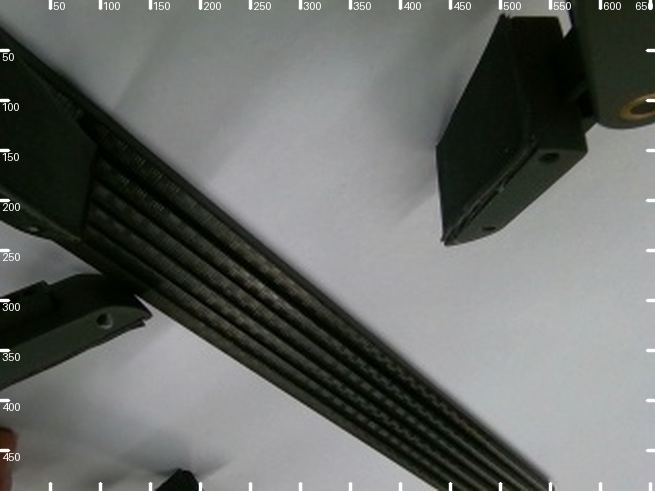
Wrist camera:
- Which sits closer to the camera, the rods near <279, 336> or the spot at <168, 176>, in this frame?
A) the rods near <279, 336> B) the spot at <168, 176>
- B
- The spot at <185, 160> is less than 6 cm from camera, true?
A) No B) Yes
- A
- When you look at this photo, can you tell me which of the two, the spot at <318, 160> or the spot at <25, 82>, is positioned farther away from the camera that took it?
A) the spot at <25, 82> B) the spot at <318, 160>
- B
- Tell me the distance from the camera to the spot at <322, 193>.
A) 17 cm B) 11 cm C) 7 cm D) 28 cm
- B
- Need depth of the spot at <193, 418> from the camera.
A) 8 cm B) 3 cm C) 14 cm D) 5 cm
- C
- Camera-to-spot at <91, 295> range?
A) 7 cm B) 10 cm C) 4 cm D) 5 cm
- B
